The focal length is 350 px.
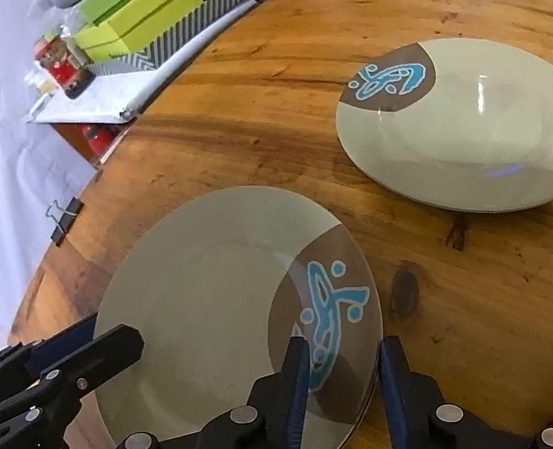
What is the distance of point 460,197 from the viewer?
135 mm

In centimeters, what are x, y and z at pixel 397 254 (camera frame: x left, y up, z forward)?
(-5.5, -1.3, 15.3)

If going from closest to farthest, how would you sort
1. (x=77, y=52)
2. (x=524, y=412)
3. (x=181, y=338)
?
1. (x=524, y=412)
2. (x=181, y=338)
3. (x=77, y=52)

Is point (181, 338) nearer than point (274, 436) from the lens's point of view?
No

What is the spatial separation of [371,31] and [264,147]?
0.15 m

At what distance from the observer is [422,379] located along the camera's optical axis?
83 millimetres

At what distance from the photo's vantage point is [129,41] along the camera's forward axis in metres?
0.42

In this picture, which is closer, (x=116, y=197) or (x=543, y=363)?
(x=543, y=363)

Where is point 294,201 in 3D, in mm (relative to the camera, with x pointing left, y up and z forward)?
(-8, 10, 158)

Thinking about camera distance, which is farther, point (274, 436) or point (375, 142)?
point (375, 142)

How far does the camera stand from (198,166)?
25.2 cm

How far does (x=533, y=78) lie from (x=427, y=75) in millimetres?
70

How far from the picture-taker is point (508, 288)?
122 millimetres

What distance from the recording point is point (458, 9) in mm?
250

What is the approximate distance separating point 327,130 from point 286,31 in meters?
0.18

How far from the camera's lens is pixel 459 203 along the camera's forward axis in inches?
5.17

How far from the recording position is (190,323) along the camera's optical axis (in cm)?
16.3

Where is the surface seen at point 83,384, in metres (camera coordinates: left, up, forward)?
(0.087, -0.064, 0.122)

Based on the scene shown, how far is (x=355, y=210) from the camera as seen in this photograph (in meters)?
0.17

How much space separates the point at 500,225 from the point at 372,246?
0.207 feet

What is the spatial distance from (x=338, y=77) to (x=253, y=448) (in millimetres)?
246

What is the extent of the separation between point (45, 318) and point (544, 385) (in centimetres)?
35.5

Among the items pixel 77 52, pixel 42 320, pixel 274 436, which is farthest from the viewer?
pixel 77 52
